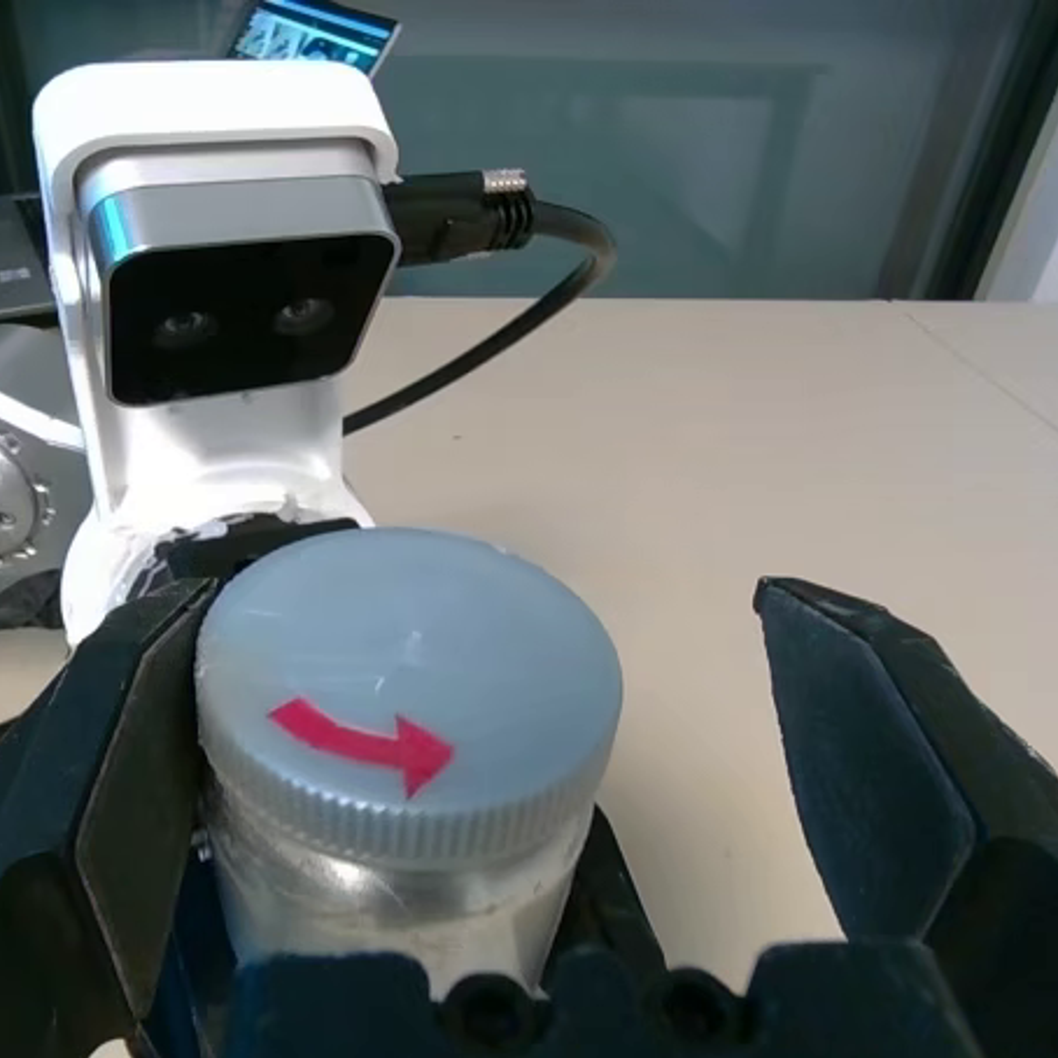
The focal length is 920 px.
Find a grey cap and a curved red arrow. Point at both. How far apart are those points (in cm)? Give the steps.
Grey cap: at (413, 693), depth ≈ 10.1 cm
Curved red arrow: at (413, 751), depth ≈ 9.5 cm
Difference across the image ≈ 0.5 cm
Depth difference = 10.1 - 9.5 = 0.6 cm
Distance = √(difference across the image² + depth difference²) = √(0.5² + 0.6²) = 0.8 cm
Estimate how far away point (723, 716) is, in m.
0.338
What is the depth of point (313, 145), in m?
0.145
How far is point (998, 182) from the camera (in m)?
1.274
